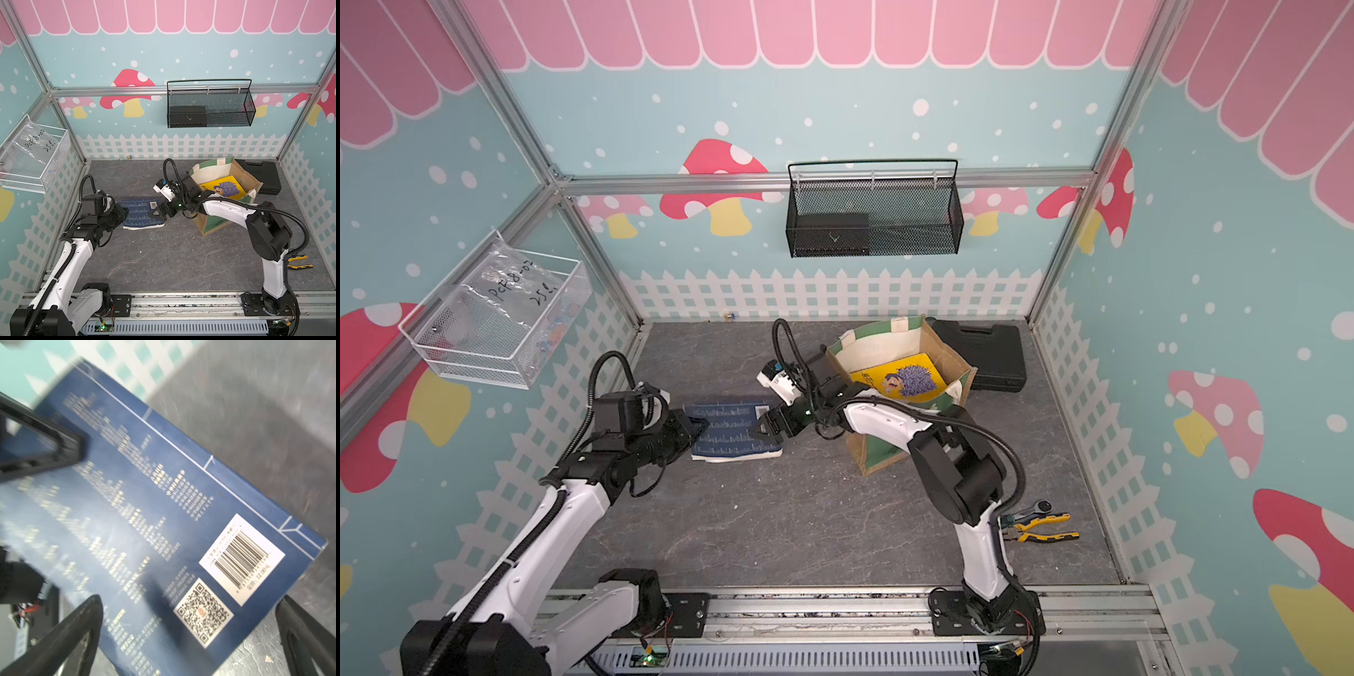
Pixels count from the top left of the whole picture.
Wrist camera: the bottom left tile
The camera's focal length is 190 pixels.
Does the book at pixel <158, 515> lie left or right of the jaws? Hmm, left.
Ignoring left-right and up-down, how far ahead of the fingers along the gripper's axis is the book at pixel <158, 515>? Estimated 3cm.
